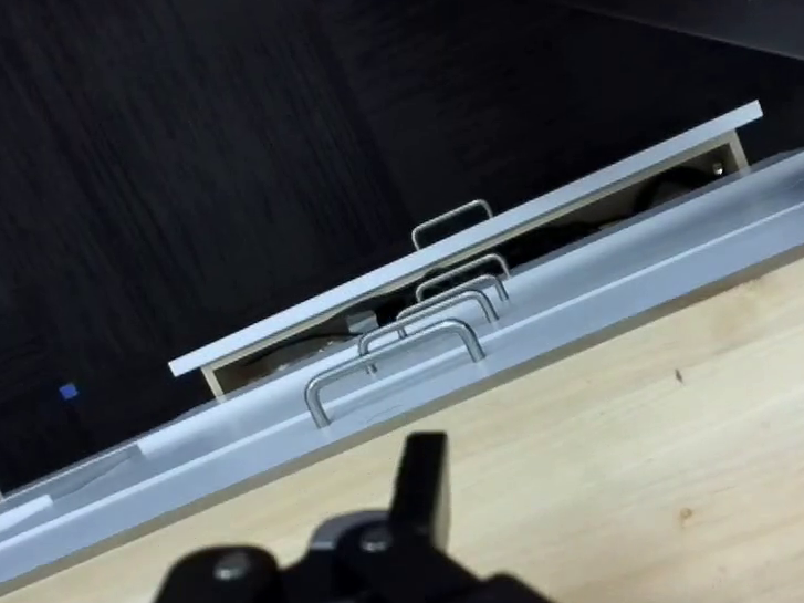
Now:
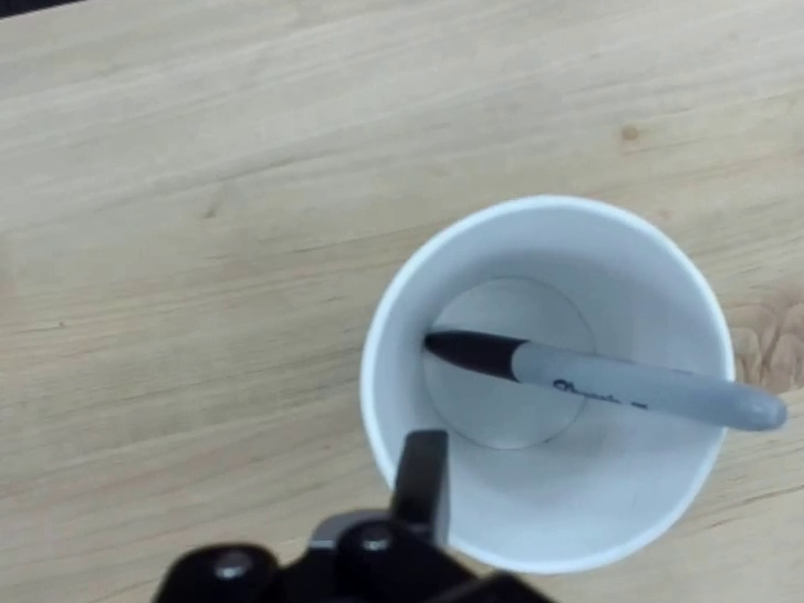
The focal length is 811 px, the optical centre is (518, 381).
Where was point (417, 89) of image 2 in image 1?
[510, 508]
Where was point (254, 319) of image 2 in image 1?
out of view
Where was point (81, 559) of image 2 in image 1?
out of view
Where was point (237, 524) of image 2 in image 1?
out of view
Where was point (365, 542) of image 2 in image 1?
on the gripper
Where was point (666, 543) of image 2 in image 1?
out of view
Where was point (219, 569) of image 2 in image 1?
on the gripper
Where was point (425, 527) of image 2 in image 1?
on the gripper
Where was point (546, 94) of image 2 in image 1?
[613, 495]
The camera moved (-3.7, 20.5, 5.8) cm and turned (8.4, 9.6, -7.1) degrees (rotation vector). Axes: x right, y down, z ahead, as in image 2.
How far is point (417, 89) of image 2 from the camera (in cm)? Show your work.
In image 1: (510, 508)
Lens distortion: small
With the camera's turn undone = (510, 508) rotated by (-8.4, -9.6, 7.1) degrees = (346, 626)
Parallax in y = 626 − 89 = 537 px
Pixels from centre = 626 − 381 = 245 px
Depth = (focal length × move down − pixels from centre × move ahead) / parallax = (811 × 20.5 − 245 × 5.8) / 537 = (16625.5 − 1421) / 537 = 15204.5 / 537 = 28.3 cm
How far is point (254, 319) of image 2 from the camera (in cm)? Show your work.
In image 1: out of view, so can't triangulate
Estimated depth ≈ 28.2 cm
